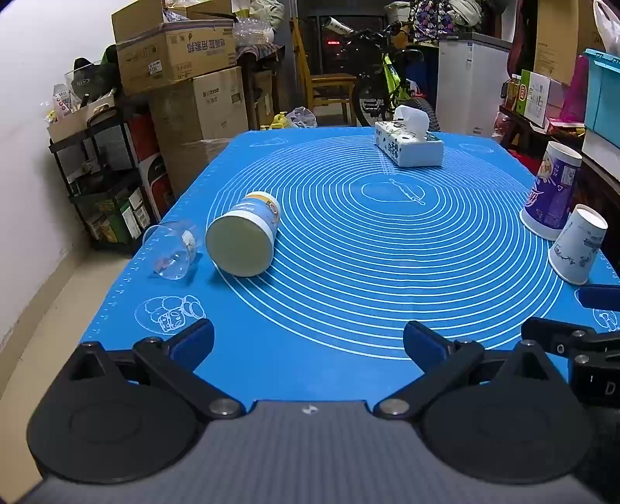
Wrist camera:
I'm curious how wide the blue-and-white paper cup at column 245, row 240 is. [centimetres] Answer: 6.7cm
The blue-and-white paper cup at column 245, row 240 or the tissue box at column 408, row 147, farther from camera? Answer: the tissue box
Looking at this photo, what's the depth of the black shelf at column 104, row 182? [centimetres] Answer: 87.2cm
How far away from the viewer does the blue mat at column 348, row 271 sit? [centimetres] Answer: 29.3cm
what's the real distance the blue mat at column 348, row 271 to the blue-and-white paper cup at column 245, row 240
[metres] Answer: 0.108m
